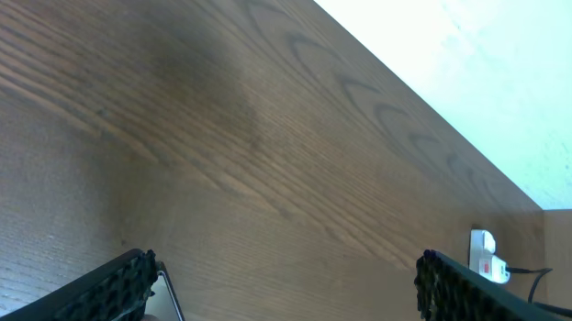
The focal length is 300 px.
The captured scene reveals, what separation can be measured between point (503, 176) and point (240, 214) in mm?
796

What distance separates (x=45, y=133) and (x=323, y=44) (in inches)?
15.40

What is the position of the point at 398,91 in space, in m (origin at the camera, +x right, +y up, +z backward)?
(0.220, 0.136, -0.585)

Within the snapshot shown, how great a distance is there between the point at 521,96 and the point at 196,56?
58.7 centimetres

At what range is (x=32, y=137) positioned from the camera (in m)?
0.258

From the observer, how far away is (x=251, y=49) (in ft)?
1.327

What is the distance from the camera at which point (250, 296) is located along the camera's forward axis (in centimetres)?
34.7

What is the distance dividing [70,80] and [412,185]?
0.541 m

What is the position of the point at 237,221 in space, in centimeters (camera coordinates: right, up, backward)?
(-5.7, -7.2, -35.3)

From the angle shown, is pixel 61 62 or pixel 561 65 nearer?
pixel 61 62

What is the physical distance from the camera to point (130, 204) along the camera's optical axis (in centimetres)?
29.3

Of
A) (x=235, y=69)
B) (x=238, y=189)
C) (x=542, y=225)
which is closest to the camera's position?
(x=238, y=189)

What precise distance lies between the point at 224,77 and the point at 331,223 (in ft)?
0.822

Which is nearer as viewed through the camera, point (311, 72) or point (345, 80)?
point (311, 72)

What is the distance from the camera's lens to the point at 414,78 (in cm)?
58.8

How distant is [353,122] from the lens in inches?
19.56

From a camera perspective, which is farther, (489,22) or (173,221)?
(489,22)

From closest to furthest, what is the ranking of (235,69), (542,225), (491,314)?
(491,314) → (235,69) → (542,225)

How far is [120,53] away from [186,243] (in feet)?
0.692

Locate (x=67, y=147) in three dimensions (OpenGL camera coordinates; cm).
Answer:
(-20.0, 1.2, -27.1)

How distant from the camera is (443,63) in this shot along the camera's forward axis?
1.763 ft

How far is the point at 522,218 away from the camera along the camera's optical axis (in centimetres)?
84.4

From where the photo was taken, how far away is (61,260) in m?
0.256
